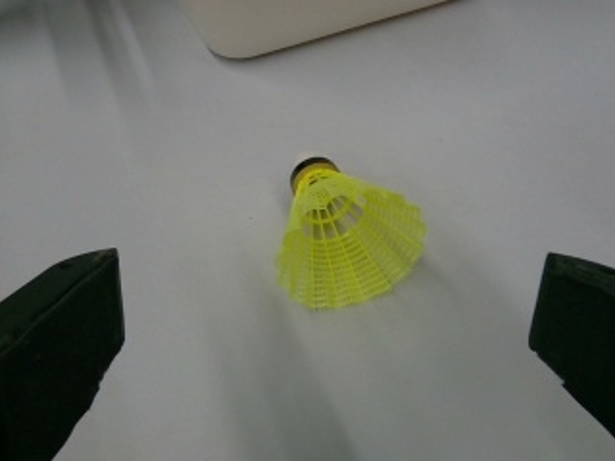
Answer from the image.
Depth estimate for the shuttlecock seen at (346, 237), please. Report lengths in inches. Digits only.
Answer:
8.4
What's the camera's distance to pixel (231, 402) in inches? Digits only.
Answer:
6.8
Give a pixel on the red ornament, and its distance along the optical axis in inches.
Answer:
not in this picture
